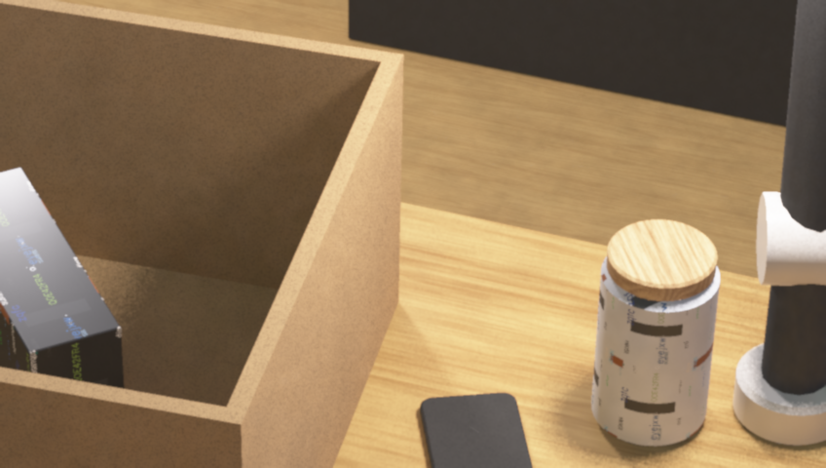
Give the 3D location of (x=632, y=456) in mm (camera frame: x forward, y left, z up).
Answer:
(2116, -152, -154)

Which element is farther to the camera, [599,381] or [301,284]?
[599,381]

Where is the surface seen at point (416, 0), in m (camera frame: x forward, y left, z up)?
(3.690, -0.004, 0.282)

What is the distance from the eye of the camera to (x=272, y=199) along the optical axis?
220.0cm

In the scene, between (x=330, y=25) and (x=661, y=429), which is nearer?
(x=661, y=429)

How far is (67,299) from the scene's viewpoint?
197.7 centimetres

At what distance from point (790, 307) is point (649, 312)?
10.3 cm

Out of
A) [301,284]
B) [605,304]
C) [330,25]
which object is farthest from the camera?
[330,25]

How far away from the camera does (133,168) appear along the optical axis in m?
2.214

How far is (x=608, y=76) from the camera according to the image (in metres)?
3.666

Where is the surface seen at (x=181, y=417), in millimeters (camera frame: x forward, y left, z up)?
(1811, 137, -109)

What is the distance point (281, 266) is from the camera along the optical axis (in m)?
2.236

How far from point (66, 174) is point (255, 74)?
18.5cm

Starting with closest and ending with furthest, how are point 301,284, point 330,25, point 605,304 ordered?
1. point 301,284
2. point 605,304
3. point 330,25

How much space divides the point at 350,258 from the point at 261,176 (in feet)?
0.563

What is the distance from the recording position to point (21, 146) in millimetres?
2227

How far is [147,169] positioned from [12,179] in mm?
157

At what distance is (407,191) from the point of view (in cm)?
351.7

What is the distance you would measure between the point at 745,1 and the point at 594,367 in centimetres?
148.8

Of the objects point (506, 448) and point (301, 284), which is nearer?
point (301, 284)

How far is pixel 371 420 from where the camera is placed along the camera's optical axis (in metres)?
2.141

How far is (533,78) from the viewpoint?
3.702m

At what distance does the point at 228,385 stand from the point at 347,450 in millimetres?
107
